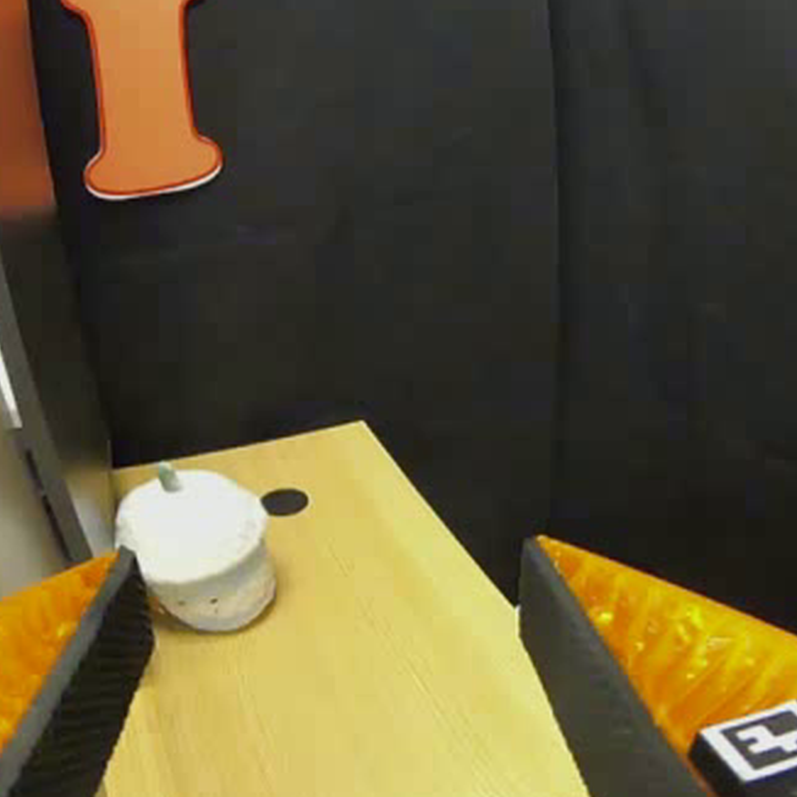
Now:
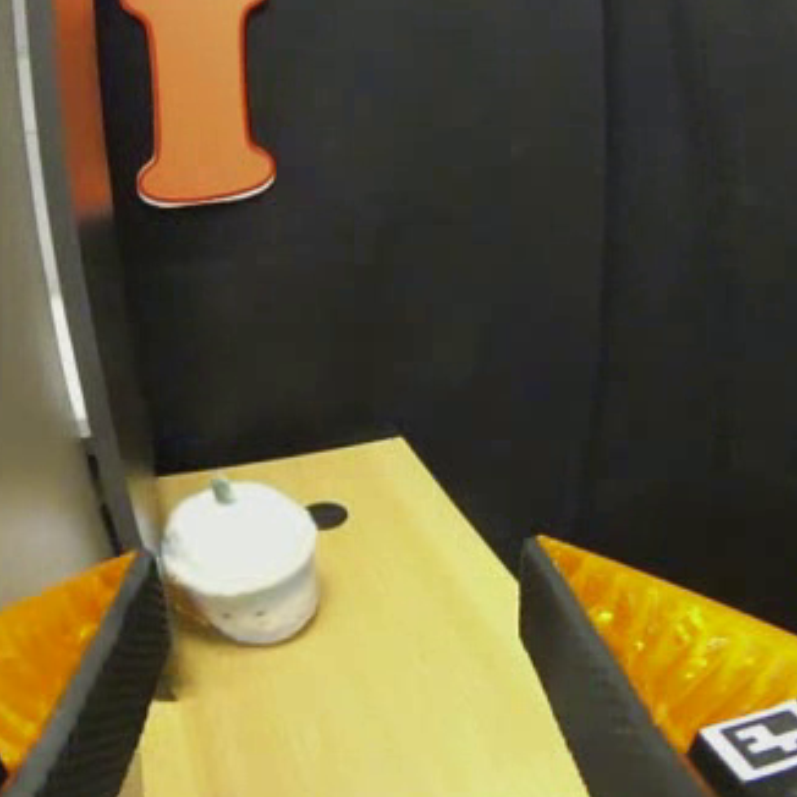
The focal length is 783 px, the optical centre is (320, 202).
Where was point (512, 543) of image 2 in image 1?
[492, 535]
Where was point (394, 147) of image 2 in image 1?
[340, 132]
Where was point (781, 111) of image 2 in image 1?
[729, 82]
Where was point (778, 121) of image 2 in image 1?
[727, 92]
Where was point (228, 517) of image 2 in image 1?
[175, 504]
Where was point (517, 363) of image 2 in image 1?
[477, 344]
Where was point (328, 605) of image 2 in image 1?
[286, 591]
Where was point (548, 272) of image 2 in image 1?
[504, 253]
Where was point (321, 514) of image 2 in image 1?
[278, 501]
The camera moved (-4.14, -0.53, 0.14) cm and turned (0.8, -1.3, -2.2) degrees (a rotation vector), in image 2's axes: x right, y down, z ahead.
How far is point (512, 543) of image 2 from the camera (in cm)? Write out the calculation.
In image 1: (492, 535)
Lens distortion: too large to triangulate
Estimated depth ~ 113.1 cm
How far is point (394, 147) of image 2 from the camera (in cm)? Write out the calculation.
In image 1: (340, 132)
Lens distortion: too large to triangulate
Estimated depth ~ 97.0 cm
